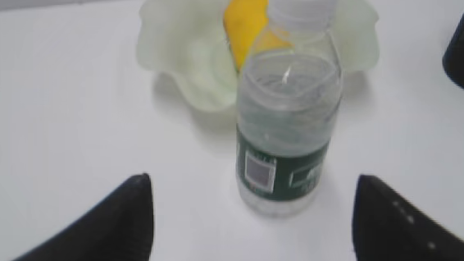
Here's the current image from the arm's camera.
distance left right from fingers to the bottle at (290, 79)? Right: 2.1 cm
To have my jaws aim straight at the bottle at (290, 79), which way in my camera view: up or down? Up
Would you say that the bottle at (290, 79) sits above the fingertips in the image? Yes
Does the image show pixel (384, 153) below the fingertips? No
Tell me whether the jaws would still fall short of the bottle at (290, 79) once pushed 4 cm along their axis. Yes
